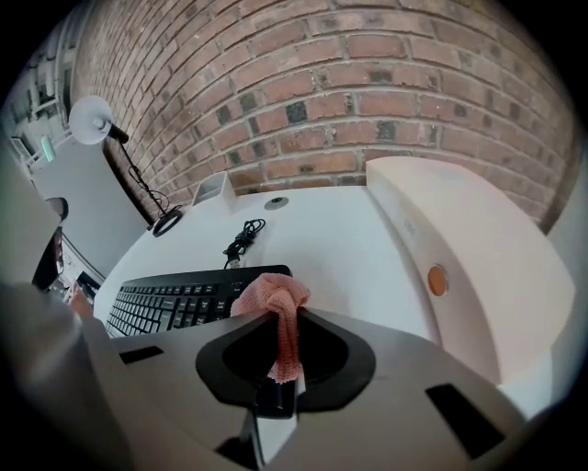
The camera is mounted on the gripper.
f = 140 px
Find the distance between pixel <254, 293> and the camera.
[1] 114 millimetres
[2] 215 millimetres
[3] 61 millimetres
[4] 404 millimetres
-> 1
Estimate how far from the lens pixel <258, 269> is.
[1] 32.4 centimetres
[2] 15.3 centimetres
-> 2
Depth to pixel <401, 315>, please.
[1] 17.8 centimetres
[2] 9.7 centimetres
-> 2
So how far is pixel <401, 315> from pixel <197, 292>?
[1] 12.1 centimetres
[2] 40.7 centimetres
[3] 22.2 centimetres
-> 3
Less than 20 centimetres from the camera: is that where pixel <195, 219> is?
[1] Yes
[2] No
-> 2
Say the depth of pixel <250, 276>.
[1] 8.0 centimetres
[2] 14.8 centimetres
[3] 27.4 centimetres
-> 2
